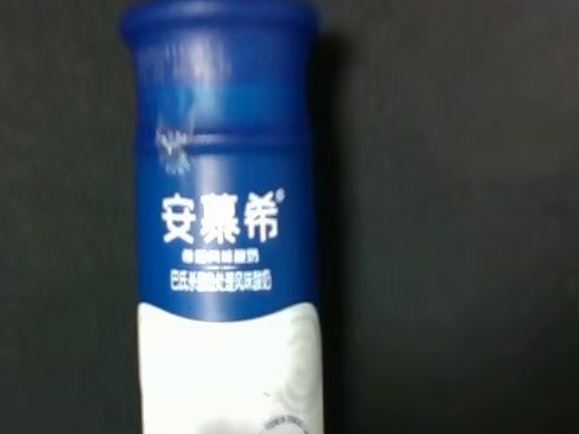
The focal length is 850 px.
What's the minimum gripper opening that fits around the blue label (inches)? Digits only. 1.8
